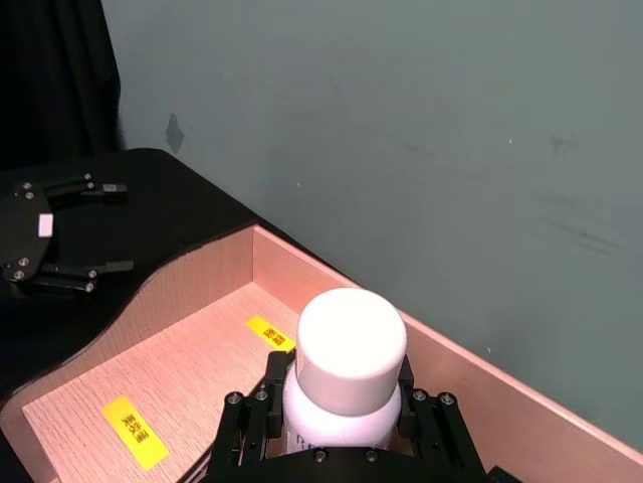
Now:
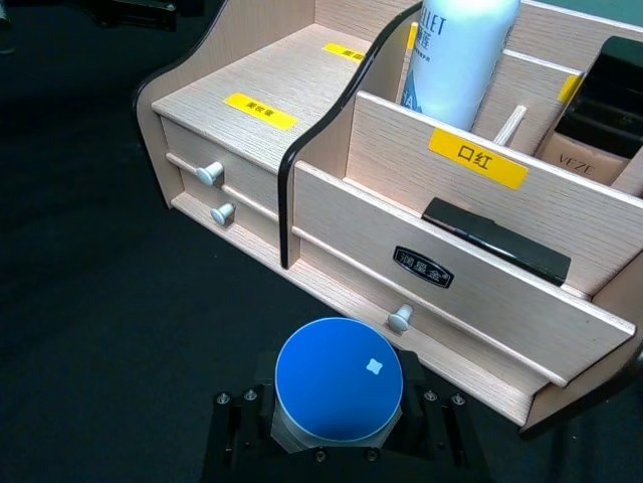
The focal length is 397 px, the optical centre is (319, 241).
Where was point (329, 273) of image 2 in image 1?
out of view
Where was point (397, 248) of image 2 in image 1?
out of view
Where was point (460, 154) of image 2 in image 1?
out of view
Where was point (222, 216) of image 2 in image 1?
out of view
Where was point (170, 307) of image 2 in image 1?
out of view
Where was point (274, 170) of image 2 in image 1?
out of view
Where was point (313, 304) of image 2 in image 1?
out of view
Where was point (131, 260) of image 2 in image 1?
out of view
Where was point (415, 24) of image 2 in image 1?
hidden
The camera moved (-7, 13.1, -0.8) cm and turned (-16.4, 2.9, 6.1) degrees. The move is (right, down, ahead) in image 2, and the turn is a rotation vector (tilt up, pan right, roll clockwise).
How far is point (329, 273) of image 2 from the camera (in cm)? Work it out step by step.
Same point in image 1: out of view, so can't triangulate
Estimated depth ~ 25.3 cm
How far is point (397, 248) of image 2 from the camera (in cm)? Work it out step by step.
Same point in image 1: out of view, so can't triangulate
Estimated depth ~ 19.0 cm
